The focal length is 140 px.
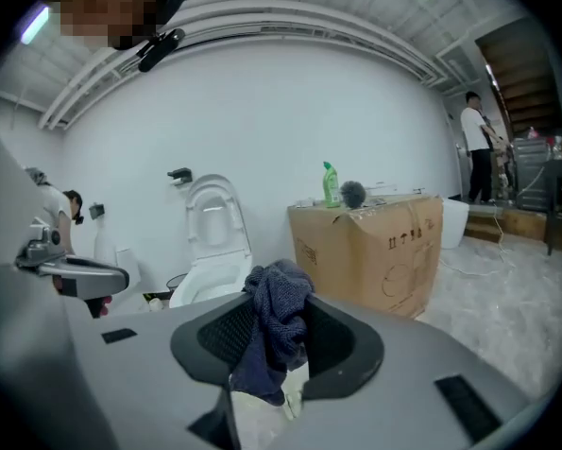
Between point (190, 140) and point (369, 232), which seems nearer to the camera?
point (369, 232)

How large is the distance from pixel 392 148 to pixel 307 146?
104.0cm

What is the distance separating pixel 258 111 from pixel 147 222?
4.413 ft

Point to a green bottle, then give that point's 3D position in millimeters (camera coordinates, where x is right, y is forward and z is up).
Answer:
(331, 185), at (245, 665, 191)

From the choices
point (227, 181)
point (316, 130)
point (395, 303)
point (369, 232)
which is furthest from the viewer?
point (316, 130)

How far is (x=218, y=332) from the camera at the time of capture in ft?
0.211

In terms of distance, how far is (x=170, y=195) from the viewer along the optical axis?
3.212 ft

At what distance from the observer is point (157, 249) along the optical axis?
3.307 feet

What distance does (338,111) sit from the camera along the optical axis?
1.103 metres

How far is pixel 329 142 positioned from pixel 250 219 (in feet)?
3.162

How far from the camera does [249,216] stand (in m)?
1.111

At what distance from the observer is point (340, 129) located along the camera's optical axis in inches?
44.57

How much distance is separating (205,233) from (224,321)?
0.877 m

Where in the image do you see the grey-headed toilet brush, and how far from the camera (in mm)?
(353, 194), 401 mm

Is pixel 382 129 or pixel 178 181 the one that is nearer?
pixel 178 181

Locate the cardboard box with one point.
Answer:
(381,254)

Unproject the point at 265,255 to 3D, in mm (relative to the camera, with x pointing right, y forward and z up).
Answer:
(-125, 1173, -257)

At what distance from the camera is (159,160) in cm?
91.8

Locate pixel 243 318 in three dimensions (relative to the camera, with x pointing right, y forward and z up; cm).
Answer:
(-2.6, 8.7, -6.5)

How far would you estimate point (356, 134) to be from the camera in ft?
3.811
